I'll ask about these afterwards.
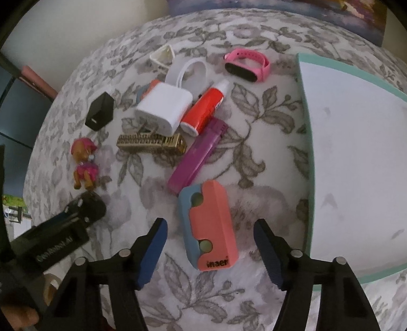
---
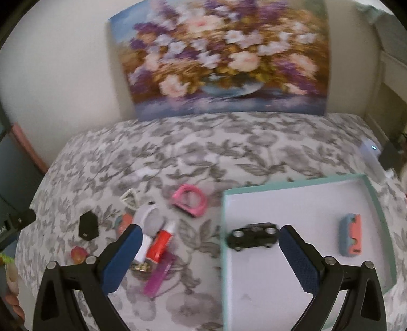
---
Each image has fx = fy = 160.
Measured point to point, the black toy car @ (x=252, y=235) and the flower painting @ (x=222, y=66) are 38.7 centimeters apart.
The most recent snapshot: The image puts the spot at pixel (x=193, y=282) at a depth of 18.8 centimeters.
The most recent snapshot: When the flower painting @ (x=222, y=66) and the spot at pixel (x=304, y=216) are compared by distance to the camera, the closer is the spot at pixel (x=304, y=216).
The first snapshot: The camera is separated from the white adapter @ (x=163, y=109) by 13.2 centimeters.
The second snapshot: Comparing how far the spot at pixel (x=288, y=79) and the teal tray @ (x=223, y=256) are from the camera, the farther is the spot at pixel (x=288, y=79).
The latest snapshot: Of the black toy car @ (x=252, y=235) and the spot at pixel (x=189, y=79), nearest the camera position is the black toy car @ (x=252, y=235).
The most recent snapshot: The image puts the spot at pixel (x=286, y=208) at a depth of 23.1 centimeters.
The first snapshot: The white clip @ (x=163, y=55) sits 16.6 centimeters from the camera.
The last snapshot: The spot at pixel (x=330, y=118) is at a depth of 36.4 centimeters.
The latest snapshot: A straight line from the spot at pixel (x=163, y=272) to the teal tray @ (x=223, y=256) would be 9.5 centimeters long.
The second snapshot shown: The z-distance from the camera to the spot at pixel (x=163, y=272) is 19.7 centimeters.
